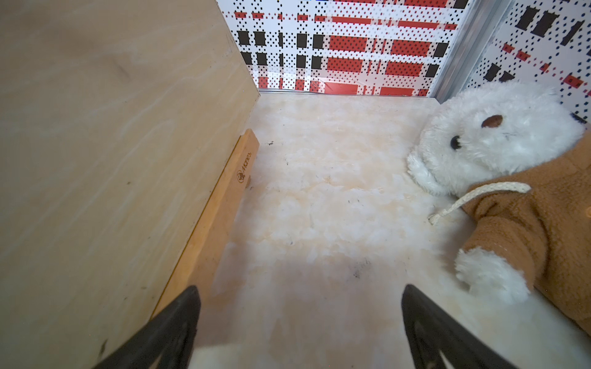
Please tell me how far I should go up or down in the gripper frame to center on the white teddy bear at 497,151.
up: 0.031 m
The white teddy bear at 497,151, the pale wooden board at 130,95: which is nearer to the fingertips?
the pale wooden board
